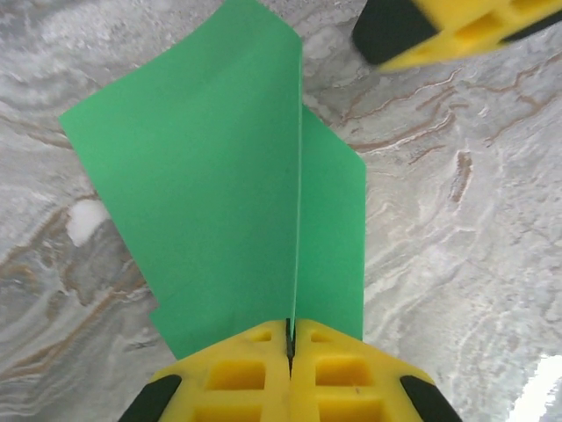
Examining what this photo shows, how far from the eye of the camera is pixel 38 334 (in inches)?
4.66

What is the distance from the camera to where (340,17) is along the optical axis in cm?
17.8

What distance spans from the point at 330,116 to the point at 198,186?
6.5 cm

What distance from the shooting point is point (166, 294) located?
12.2 cm

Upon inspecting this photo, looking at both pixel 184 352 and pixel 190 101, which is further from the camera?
pixel 190 101

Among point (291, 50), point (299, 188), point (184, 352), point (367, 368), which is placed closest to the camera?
point (367, 368)

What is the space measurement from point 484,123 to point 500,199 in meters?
0.04

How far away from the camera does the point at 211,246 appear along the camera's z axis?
0.420ft

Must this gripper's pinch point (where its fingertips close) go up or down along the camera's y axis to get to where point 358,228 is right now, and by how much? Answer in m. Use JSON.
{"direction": "up", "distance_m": 0.029}

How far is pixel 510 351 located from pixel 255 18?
182 millimetres

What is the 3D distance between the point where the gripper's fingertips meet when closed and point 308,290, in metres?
0.03

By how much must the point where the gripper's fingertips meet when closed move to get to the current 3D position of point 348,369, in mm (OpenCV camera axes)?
(12, -2, -21)

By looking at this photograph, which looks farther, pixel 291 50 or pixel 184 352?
pixel 291 50

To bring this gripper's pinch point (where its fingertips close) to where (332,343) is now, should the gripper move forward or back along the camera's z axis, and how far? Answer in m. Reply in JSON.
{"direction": "back", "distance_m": 0.017}

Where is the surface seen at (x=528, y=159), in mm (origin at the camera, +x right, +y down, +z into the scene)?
(99, -21, 138)

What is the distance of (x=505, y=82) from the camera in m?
0.15

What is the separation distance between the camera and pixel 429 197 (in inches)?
5.26

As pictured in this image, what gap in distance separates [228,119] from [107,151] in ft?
0.18

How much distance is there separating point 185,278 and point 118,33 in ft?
0.46

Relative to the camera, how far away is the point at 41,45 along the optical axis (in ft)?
0.58

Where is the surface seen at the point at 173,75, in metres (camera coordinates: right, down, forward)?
(-0.053, -0.064, 0.162)

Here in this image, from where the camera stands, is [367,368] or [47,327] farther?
[47,327]

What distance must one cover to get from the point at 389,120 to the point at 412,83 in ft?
0.08

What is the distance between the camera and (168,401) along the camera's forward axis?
0.06 metres

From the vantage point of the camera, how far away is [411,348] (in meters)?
0.11

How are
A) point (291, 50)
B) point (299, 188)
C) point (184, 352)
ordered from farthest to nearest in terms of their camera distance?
1. point (291, 50)
2. point (299, 188)
3. point (184, 352)

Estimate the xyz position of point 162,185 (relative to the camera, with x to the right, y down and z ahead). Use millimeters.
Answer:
(-50, -11, 138)
